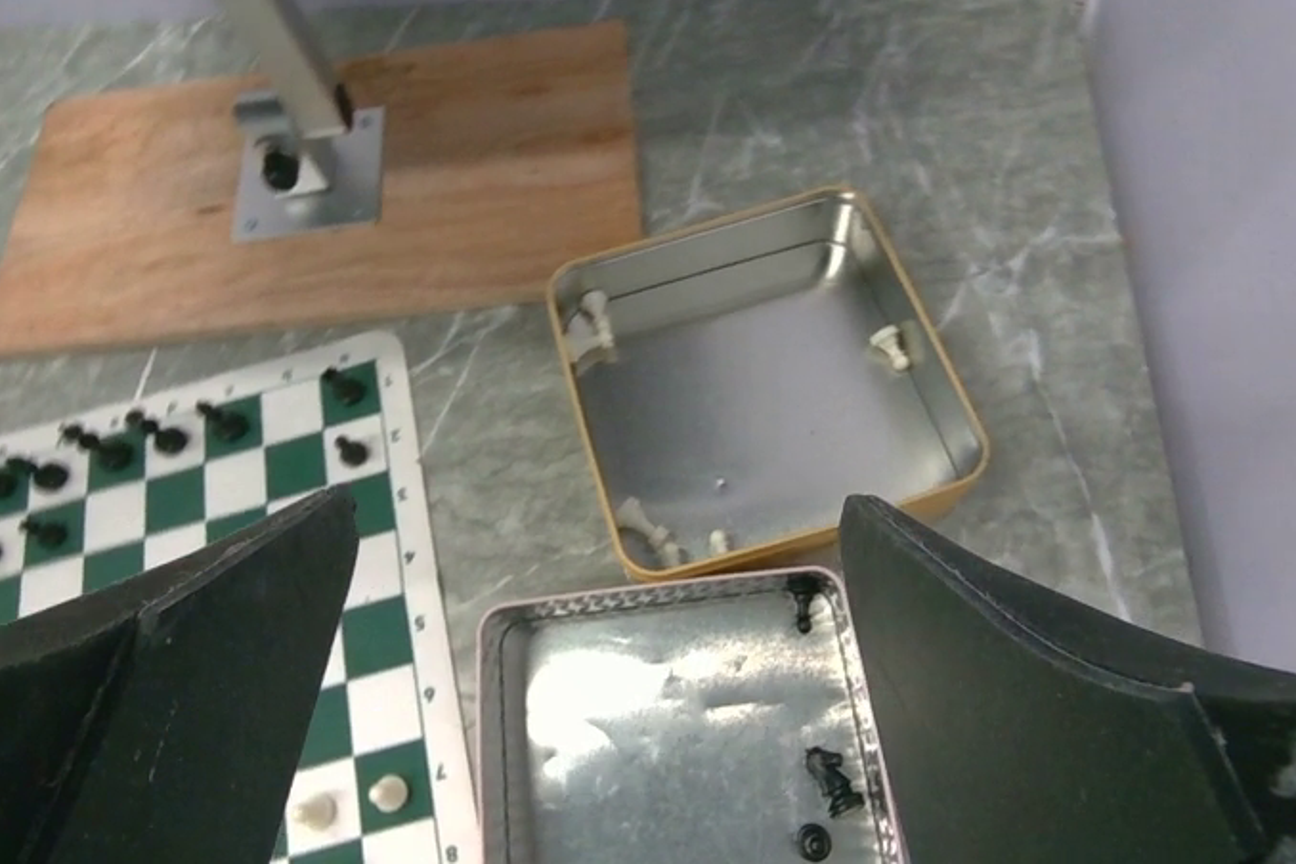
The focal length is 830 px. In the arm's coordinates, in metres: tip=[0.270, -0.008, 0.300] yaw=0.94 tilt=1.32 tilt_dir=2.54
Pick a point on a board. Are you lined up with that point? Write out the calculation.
Board: pixel (148, 511)
Going straight down, the gripper lands at: (690, 692)
Offset right in the image: about -0.314 m
Offset up in the image: about 0.103 m
Image right, in the arm's axes = (cos(yaw), sin(yaw)) = (cos(0.94), sin(0.94)) = (0.590, 0.808)
Image up, in the arm's axes = (-sin(yaw), cos(yaw)) = (-0.808, 0.590)
Move = offset right * image right + offset up * image up = -0.314 * (0.590, 0.808) + 0.103 * (-0.808, 0.590) = (-0.268, -0.193) m
Goal = tip + move = (0.270, -0.008) + (-0.268, -0.193) = (0.002, -0.201) m
Length of the move = sqrt((-0.268)^2 + (-0.193)^2) = 0.330 m
Lined up (within 0.02 m)? 0.330 >= 0.02, so no
